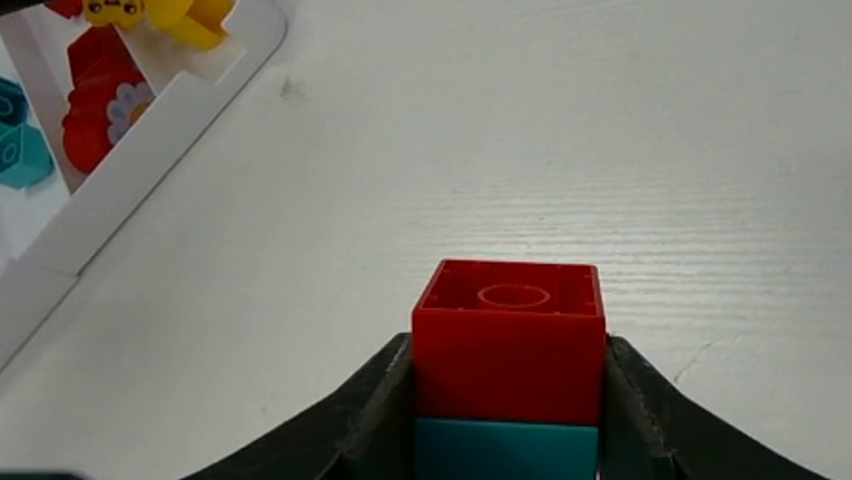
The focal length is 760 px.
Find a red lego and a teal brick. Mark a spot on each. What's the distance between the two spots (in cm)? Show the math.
Red lego: pixel (507, 333), depth ≈ 12.5 cm
Teal brick: pixel (482, 469), depth ≈ 12.9 cm
Gap in the image plane ≈ 2.4 cm
Depth gap = 12.9 − 12.5 = 0.4 cm
Straight-line distance = √(gap in the image plane² + depth gap²) = √(2.4² + 0.4²) = 2.4 cm
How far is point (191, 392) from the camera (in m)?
0.394
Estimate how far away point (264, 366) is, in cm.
37.6
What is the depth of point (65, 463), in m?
0.424
